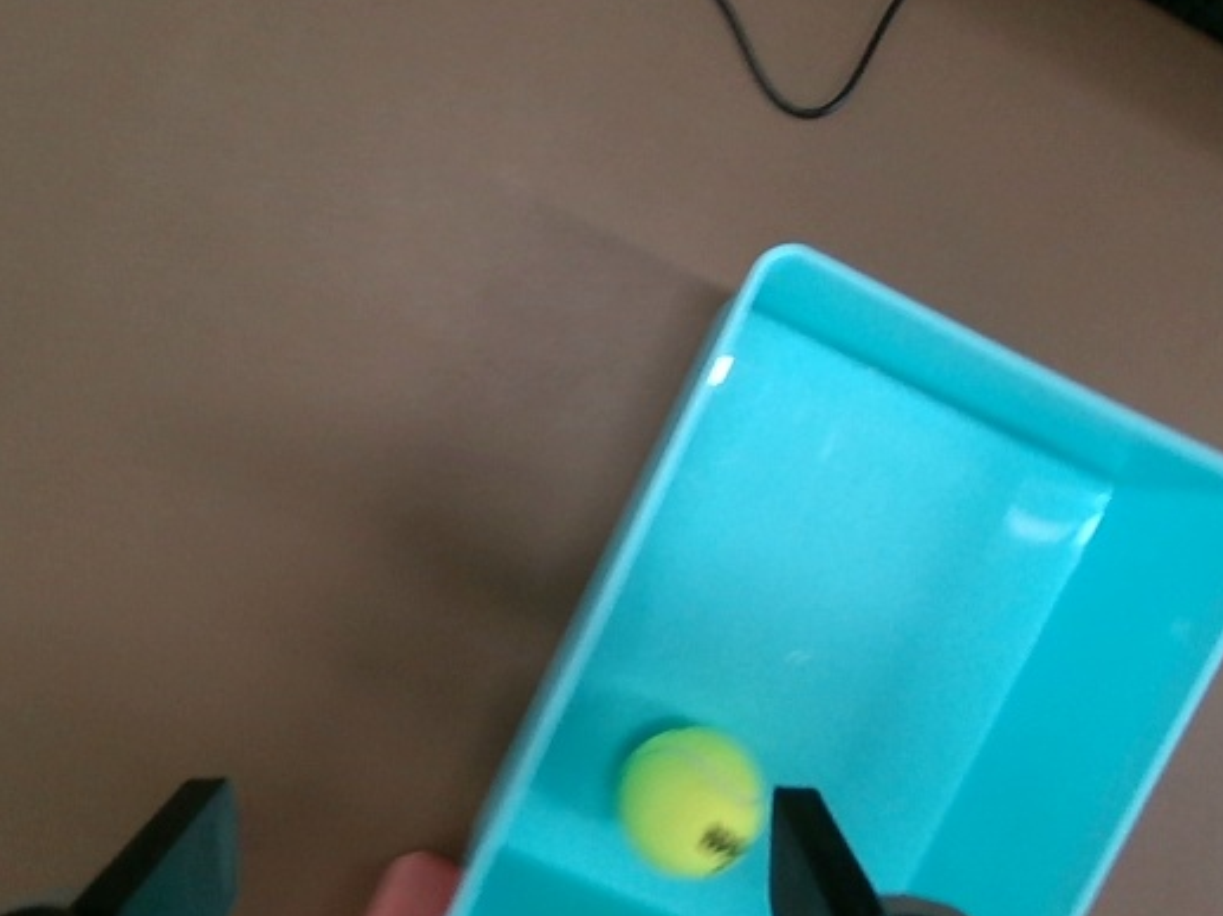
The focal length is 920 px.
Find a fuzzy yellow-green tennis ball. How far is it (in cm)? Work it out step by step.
Position in the image: (689, 789)
Edges: (658, 734), (725, 868)
Size in the image = √((725 - 658)² + (868 - 734)²) = 150 px
True size ≈ 6.5 cm
Distance from the camera = focal length · true size / size in the image = 920 · 6.5 / 150 = 39.9 cm
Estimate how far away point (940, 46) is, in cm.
43.5
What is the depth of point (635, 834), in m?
0.420
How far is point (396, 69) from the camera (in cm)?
42.5
